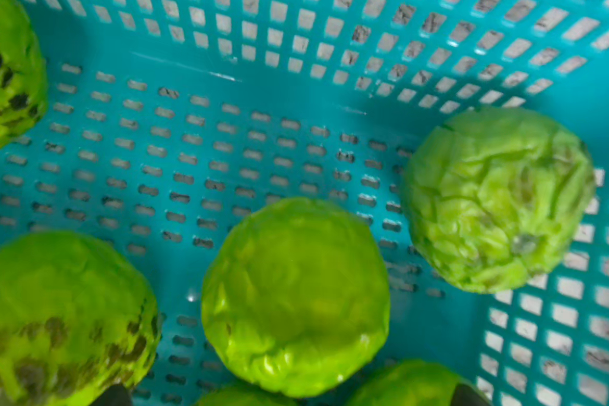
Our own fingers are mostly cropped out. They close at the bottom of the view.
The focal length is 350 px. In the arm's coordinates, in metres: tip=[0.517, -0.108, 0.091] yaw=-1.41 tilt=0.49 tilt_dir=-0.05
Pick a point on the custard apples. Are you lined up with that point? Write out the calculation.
Custard apples: pixel (295, 297)
Where the gripper would land: (276, 369)
Gap right in the picture ≈ 0.006 m
Gap up in the picture ≈ 0.021 m
Picture right, in the arm's axes = (cos(yaw), sin(yaw)) = (cos(-1.41), sin(-1.41)) = (0.160, -0.987)
Picture up, in the arm's axes = (-sin(yaw), cos(yaw)) = (0.987, 0.160)
Move = gap right × picture right + gap up × picture up = 0.006 × (0.160, -0.987) + 0.021 × (0.987, 0.160) = (0.022, -0.003) m
New position = tip + move = (0.517, -0.108) + (0.022, -0.003) = (0.539, -0.111) m
Distance to move = √(0.022² + (-0.003)²) = 0.022 m
Lined up (within 0.02 m)? 0.022 ≥ 0.02, so no
